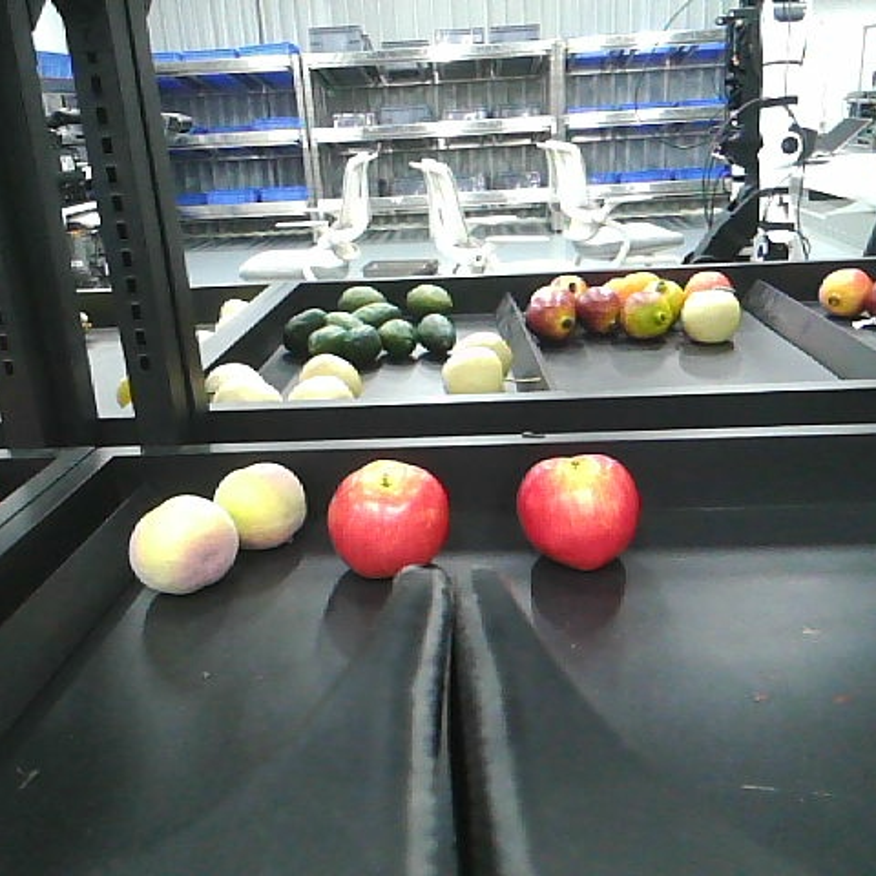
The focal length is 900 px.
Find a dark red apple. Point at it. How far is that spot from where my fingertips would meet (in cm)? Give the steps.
Where the fingertips would meet: pixel (448, 634), depth ~ 12.0 cm
Dark red apple: pixel (581, 502), depth ~ 69.8 cm
Forward = object depth - fingertip depth = 69.8 - 12.0 = 57.8 cm
Right of the fingertips ~ 10.3 cm
Down from the fingertips ~ 4.2 cm
Total distance = sqrt(forward**2 + right**2 + down**2) = sqrt(57.8**2 + 10.3**2 + 4.2**2) = 58.9 cm
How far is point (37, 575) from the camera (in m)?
0.701
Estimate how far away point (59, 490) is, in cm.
77.9
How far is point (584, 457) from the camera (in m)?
0.745
